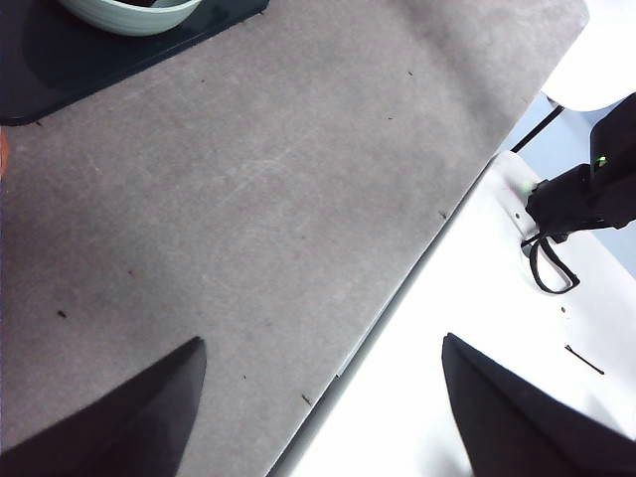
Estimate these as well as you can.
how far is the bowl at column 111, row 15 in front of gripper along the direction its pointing approximately 0.204 meters
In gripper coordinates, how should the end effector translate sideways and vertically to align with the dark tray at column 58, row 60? 0.177 meters to the left, then 0.077 meters up
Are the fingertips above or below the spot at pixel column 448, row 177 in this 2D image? below
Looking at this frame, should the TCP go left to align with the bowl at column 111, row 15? yes
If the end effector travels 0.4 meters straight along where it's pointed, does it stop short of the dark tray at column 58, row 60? no
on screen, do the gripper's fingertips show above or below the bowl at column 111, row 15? below
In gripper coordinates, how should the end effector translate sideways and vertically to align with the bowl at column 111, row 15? 0.132 meters to the left, then 0.102 meters up
